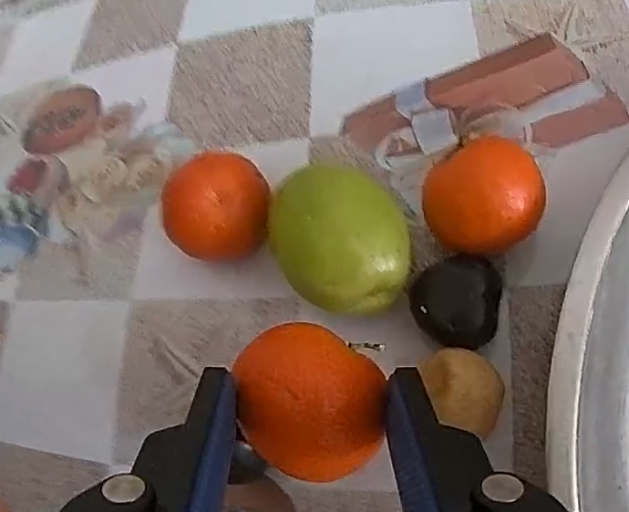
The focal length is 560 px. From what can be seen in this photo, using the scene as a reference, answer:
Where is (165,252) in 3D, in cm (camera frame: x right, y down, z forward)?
(-5.5, -0.1, 20.3)

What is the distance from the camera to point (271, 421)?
0.120 m

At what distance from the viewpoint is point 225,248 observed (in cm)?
17.6

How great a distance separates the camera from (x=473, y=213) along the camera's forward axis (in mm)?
146

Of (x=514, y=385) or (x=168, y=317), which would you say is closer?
(x=514, y=385)

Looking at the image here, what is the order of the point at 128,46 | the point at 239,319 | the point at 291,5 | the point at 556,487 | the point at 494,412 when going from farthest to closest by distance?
the point at 128,46 → the point at 291,5 → the point at 239,319 → the point at 494,412 → the point at 556,487

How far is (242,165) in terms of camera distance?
0.581ft

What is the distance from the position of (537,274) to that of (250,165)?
3.83 inches

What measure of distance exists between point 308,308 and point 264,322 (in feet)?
0.050

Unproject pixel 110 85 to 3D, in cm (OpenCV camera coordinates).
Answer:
(-9.7, -8.1, 24.7)

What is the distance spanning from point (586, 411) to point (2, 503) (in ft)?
0.680

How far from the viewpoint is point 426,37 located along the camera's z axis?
8.04 inches

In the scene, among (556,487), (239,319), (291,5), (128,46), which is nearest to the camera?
(556,487)

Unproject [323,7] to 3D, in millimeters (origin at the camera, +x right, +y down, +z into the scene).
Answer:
(4, -106, 224)

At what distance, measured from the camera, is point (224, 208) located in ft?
0.562

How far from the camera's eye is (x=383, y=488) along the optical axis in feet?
0.497

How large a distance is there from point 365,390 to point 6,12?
351mm

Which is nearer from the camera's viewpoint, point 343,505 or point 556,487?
point 556,487

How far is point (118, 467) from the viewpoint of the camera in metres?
0.176

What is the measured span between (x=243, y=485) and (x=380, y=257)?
8.3cm

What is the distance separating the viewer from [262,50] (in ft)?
0.737

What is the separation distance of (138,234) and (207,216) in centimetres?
5.3

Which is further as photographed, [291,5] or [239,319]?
[291,5]
